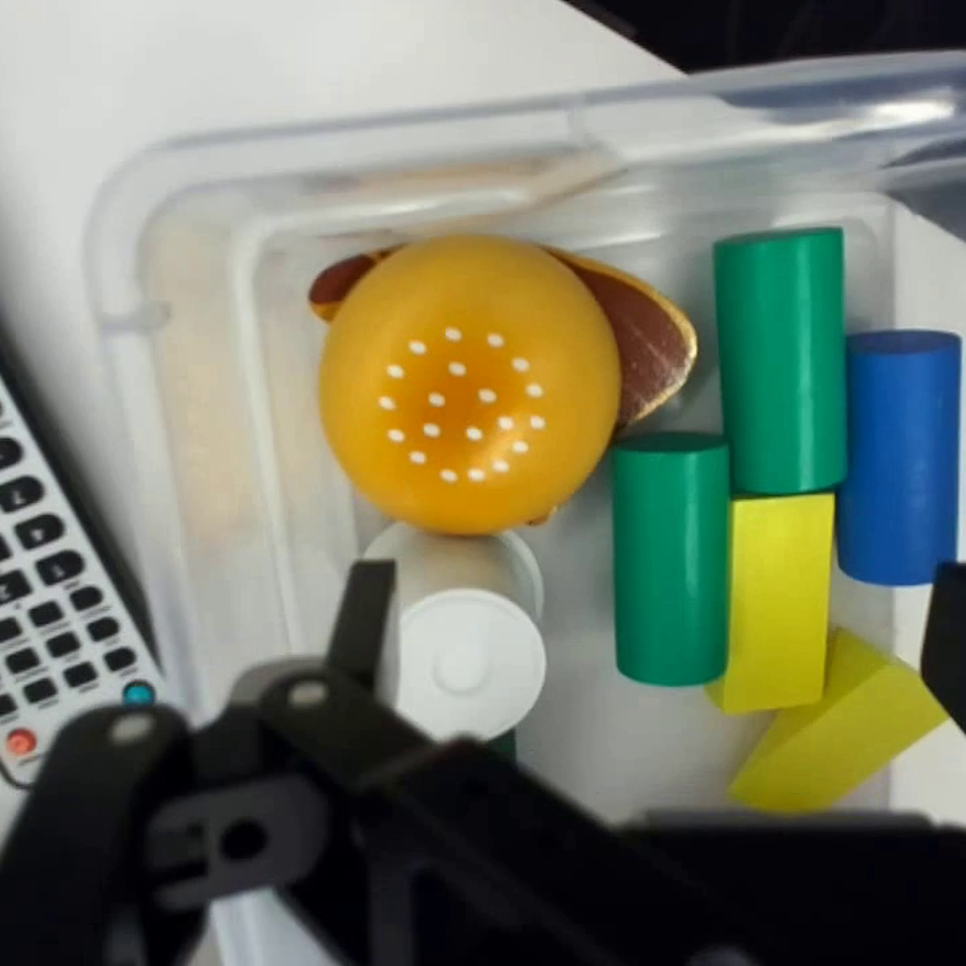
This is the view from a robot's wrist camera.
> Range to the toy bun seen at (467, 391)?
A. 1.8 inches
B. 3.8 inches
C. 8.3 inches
C.
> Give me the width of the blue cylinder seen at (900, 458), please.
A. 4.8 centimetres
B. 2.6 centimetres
B.
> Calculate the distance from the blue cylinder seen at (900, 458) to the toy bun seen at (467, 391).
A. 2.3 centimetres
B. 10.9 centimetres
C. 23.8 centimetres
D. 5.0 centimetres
B.
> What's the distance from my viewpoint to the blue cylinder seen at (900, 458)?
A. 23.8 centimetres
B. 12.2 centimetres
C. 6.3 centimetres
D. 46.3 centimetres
A.
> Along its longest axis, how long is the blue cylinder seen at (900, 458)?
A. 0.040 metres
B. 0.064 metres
B.
